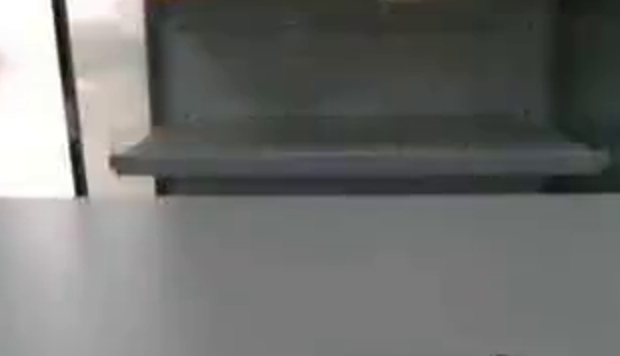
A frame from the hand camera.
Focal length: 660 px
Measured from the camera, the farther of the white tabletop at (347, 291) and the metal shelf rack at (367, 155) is the metal shelf rack.
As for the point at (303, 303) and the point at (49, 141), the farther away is the point at (49, 141).
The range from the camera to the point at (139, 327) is 15 inches.
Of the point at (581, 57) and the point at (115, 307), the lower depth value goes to the point at (115, 307).
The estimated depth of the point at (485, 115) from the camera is 60 inches.
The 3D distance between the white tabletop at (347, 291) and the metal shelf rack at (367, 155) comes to 31 inches.
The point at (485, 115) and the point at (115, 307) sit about 49 inches from each other.
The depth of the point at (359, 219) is 23 inches.
